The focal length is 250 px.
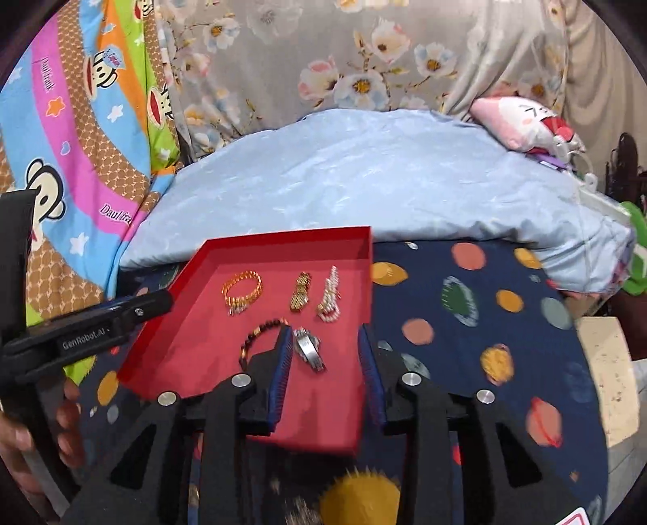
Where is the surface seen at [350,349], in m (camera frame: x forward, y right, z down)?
(0.229, 0.024, 0.074)

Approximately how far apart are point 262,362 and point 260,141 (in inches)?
38.33

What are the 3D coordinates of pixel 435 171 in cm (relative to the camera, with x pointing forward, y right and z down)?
(44.7, 22.6, -20.4)

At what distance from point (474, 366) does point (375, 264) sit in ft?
0.562

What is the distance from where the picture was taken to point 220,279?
34.5 centimetres

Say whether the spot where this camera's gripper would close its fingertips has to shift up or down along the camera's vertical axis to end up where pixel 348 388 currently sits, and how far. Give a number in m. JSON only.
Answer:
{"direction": "down", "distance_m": 0.065}

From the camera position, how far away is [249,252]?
0.346 metres

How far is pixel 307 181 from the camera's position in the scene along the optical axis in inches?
18.68

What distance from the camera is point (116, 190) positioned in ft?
1.599

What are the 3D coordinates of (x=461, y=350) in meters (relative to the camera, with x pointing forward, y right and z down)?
(0.203, 0.129, 0.074)

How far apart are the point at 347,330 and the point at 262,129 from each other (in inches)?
41.33

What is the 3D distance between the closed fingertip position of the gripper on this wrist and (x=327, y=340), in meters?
0.117

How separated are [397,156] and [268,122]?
699mm

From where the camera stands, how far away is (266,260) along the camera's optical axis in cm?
35.0

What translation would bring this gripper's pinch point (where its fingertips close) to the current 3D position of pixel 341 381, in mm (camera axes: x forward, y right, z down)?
(77, 14, 60)

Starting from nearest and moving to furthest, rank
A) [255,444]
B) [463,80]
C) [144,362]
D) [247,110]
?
[255,444], [144,362], [463,80], [247,110]

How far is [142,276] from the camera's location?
411 mm

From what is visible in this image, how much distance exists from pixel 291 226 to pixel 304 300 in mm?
123

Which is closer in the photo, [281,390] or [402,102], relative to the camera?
[281,390]

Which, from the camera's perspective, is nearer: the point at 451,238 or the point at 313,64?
the point at 451,238

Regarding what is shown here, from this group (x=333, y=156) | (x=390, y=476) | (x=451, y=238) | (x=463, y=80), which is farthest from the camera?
(x=463, y=80)

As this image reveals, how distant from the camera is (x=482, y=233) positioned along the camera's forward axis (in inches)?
11.82

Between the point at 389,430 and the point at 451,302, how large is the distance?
0.219 metres

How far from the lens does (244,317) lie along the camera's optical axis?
0.930ft

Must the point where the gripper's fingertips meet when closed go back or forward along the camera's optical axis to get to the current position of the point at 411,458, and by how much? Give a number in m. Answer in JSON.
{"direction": "back", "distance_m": 0.082}

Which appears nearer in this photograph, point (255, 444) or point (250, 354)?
point (255, 444)

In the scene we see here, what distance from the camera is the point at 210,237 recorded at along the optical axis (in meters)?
0.375
